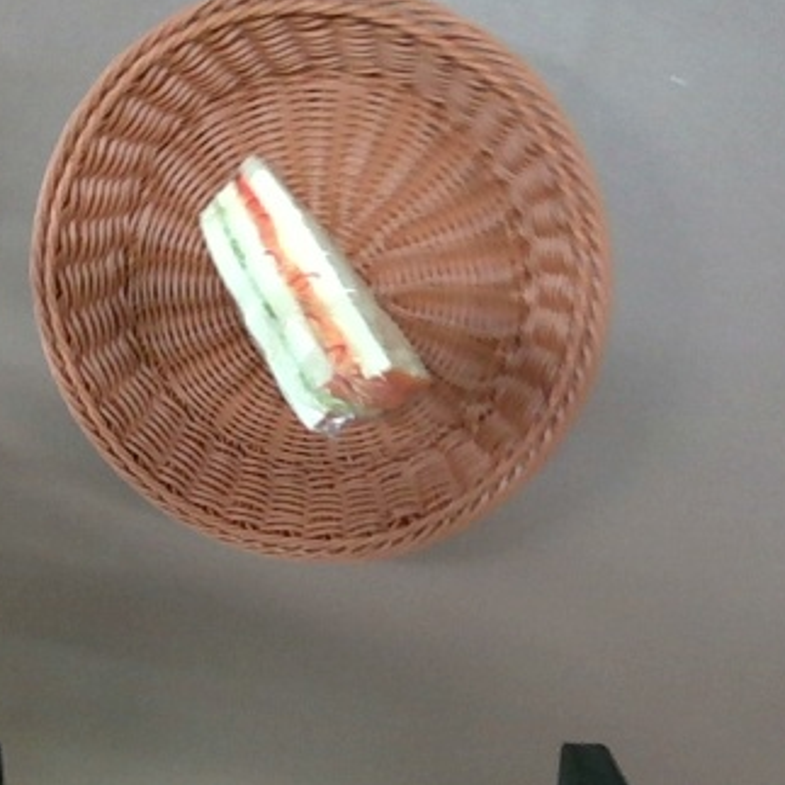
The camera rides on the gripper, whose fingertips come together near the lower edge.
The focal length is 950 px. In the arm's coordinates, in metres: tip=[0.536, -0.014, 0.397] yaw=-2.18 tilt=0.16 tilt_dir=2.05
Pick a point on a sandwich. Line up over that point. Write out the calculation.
Sandwich: at (307, 300)
Going straight down, the gripper lands at: (372, 390)
Error right in the image ~ -0.032 m
Error up in the image ~ 0.037 m
Image right, in the arm's axes = (cos(yaw), sin(yaw)) = (cos(-2.18), sin(-2.18)) = (-0.572, -0.820)
Image up, in the arm's axes = (-sin(yaw), cos(yaw)) = (0.820, -0.572)
Move = error right * image right + error up * image up = -0.032 * (-0.572, -0.820) + 0.037 * (0.820, -0.572) = (0.049, 0.005) m
New position = tip + move = (0.536, -0.014) + (0.049, 0.005) = (0.585, -0.009) m
Distance to move = sqrt(0.049**2 + 0.005**2) = 0.049 m
Lined up before the move (within 0.02 m)? 0.049 >= 0.02, so no
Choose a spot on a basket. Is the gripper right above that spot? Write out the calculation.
Basket: at (147, 467)
Going straight down, the gripper lands at: (372, 390)
Error right in the image ~ -0.129 m
Error up in the image ~ -0.065 m
Image right, in the arm's axes = (cos(yaw), sin(yaw)) = (cos(-2.18), sin(-2.18)) = (-0.572, -0.820)
Image up, in the arm's axes = (-sin(yaw), cos(yaw)) = (0.820, -0.572)
Move = error right * image right + error up * image up = -0.129 * (-0.572, -0.820) + (-0.065) * (0.820, -0.572) = (0.020, 0.143) m
New position = tip + move = (0.536, -0.014) + (0.020, 0.143) = (0.556, 0.129) m
Distance to move = sqrt(0.020**2 + 0.143**2) = 0.144 m
Lined up (within 0.02 m)? 0.144 >= 0.02, so no
